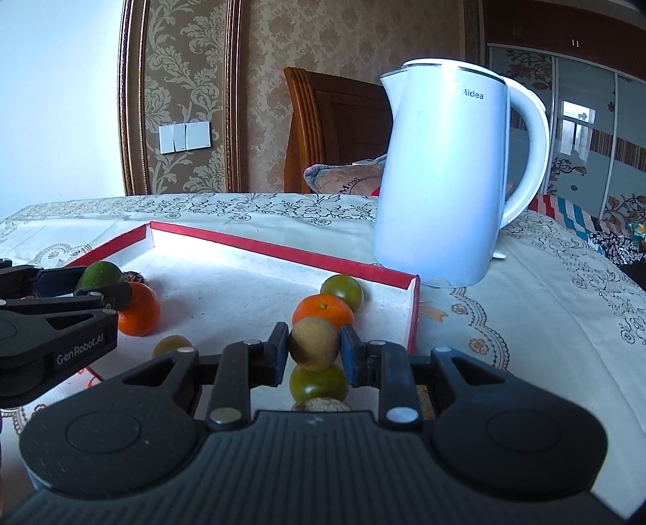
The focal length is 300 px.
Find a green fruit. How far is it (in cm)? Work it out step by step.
Position in the image: (344, 286)
Edge pixels: (326, 279), (362, 300)
Apparent size = √((362 - 326)² + (300 - 279)²) = 42 px
Physical size ≈ 3.3 cm
Distance from the camera = focal length × physical size / apparent size = 300 × 3.3 / 42 = 23.6 cm
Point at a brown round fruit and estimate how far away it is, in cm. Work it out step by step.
Position in the image: (313, 343)
Edge pixels: (313, 316), (313, 370)
Apparent size = 370 - 316 = 54 px
Physical size ≈ 2.5 cm
Distance from the camera = focal length × physical size / apparent size = 300 × 2.5 / 54 = 13.9 cm
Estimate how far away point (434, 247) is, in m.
0.294
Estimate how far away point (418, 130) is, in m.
0.268
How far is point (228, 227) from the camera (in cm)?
41.0
